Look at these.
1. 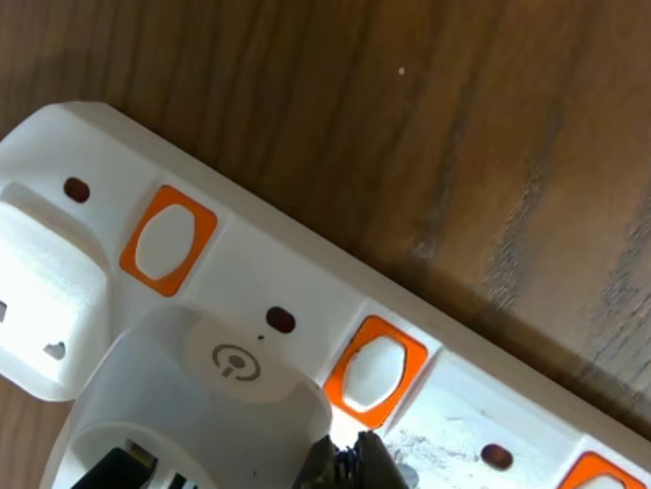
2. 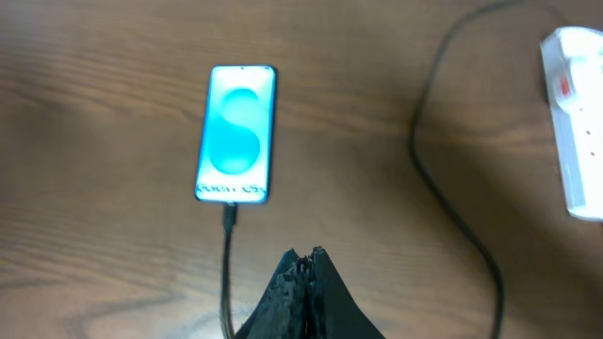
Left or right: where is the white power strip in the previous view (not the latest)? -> Left
